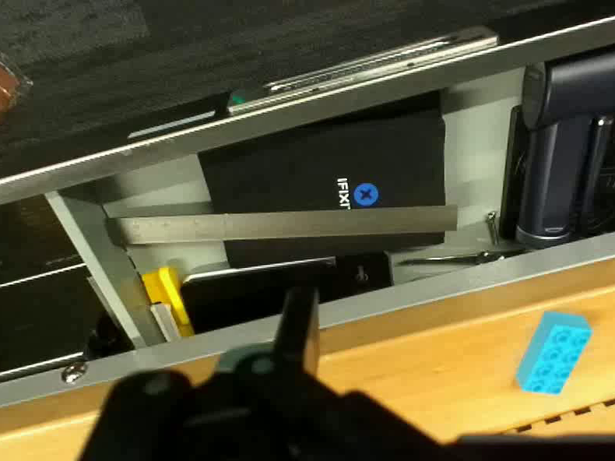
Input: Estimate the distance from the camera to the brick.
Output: 45.2 cm
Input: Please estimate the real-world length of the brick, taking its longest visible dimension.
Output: 7.3 cm
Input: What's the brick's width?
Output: 4.0 cm
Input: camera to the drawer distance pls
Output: 44.9 cm
